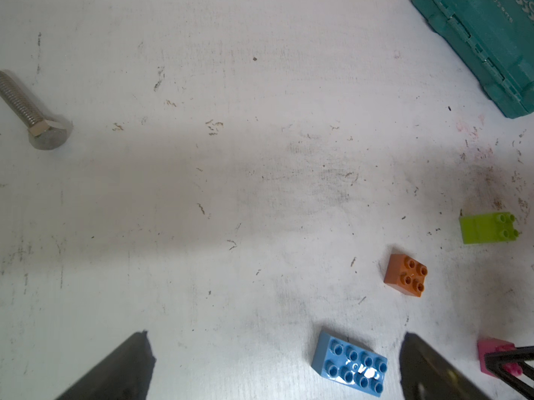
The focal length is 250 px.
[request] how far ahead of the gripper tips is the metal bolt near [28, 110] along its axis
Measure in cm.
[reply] It's 14.1 centimeters.
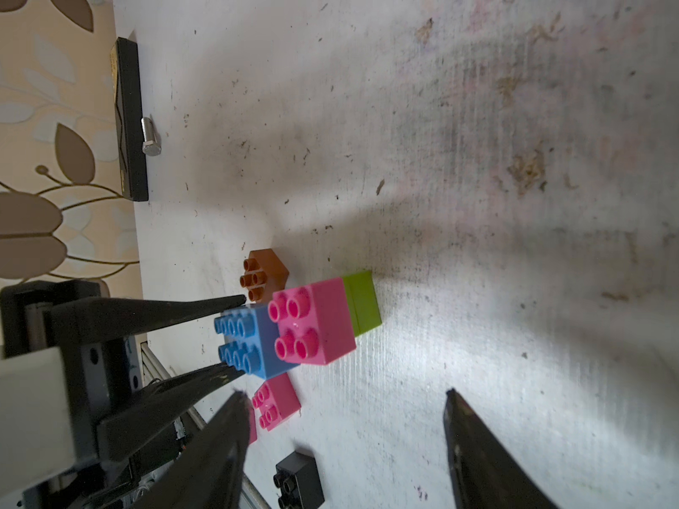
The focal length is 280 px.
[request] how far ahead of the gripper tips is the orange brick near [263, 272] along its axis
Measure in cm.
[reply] It's 12.6 centimeters.
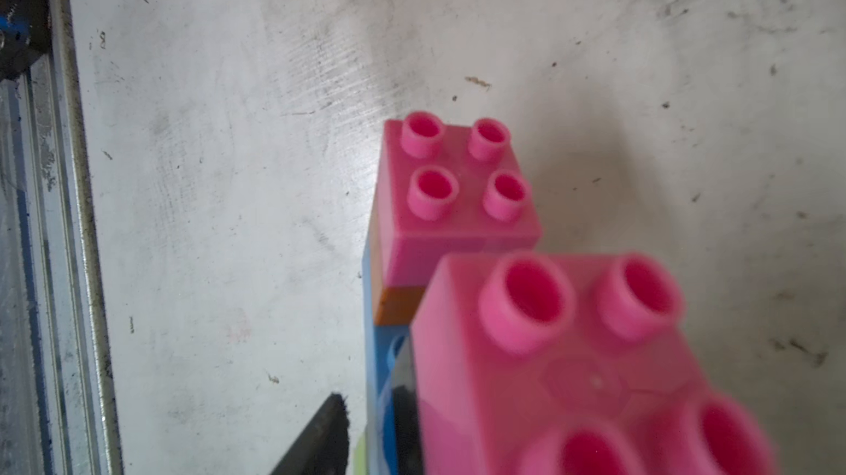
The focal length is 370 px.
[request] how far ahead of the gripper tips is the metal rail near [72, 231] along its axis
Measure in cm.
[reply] It's 12.6 centimeters.
